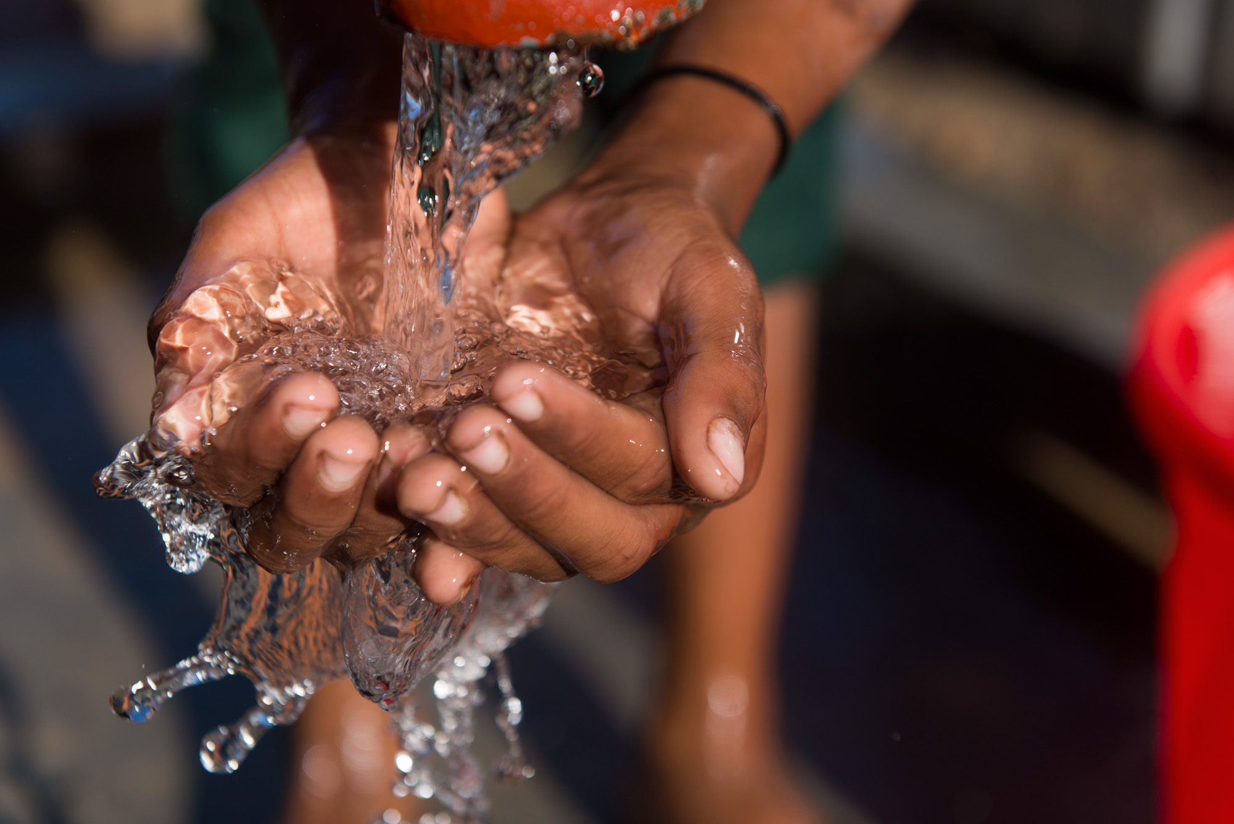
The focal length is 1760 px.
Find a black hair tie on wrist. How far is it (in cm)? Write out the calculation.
Location: (730, 84)
Edges: (656, 66), (787, 127)
Size in pixels = √((787 − 656)² + (127 − 66)²) = 145 px
Actual size ≈ 5.0 cm
Depth = focal length × actual size ÷ size in pixels = 1760 × 5.0 ÷ 145 = 60.7 cm
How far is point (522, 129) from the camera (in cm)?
51.8
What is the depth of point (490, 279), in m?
0.57
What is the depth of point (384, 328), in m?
0.56
